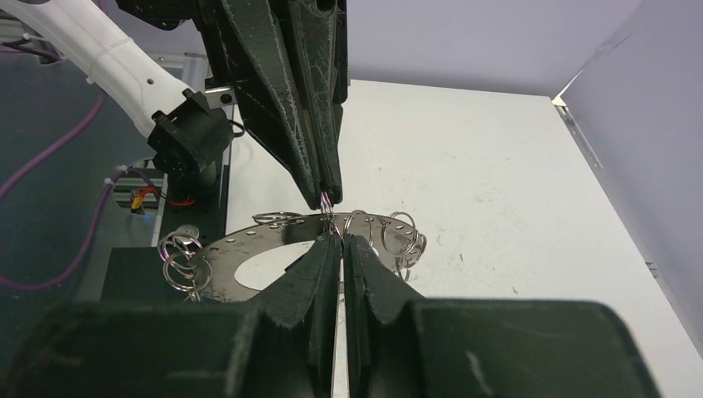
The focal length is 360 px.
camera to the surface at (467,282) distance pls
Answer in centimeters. 53.2 cm.
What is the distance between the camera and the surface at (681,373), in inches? 20.7 in.
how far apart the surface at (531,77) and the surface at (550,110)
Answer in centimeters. 8.8 cm.
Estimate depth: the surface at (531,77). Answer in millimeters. 812 mm.
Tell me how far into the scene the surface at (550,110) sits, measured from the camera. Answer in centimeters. 82.3 cm.
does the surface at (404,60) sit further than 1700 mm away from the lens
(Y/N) N.
